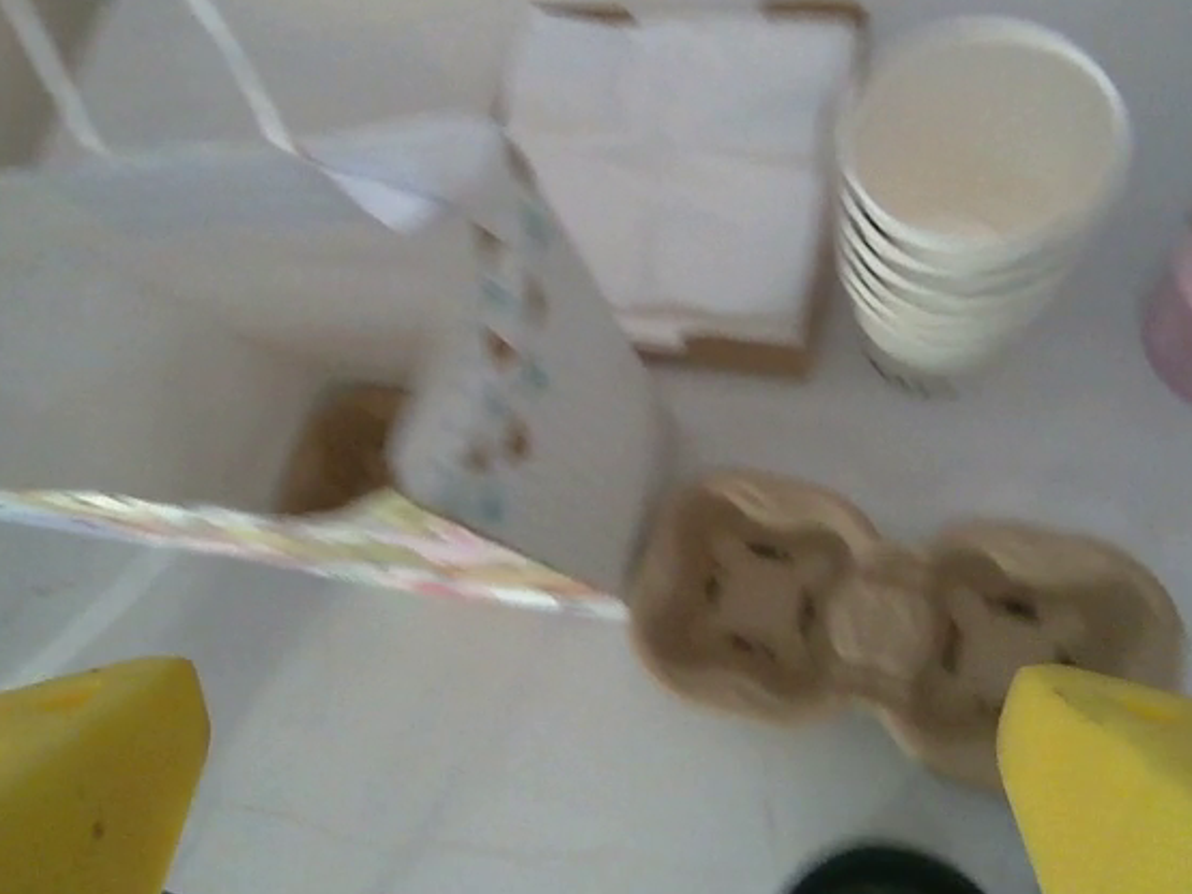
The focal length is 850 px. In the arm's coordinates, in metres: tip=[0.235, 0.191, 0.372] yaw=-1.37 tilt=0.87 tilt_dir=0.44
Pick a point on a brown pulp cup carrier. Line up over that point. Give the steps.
Brown pulp cup carrier: at (774, 604)
Where the gripper would land: (784, 723)
Offset right in the picture ≈ -0.004 m
Offset up in the picture ≈ 0.053 m
Picture right, in the arm's axes = (cos(yaw), sin(yaw)) = (cos(-1.37), sin(-1.37)) = (0.199, -0.980)
Picture up, in the arm's axes = (-sin(yaw), cos(yaw)) = (0.980, 0.199)
Move = offset right · picture right + offset up · picture up = -0.004 · (0.199, -0.980) + 0.053 · (0.980, 0.199) = (0.051, 0.014) m
Goal = tip + move = (0.235, 0.191) + (0.051, 0.014) = (0.286, 0.205) m
Distance to move = √(0.051² + 0.014²) = 0.053 m
Lined up to begin with (within 0.02 m)? 0.053 ≥ 0.02, so no
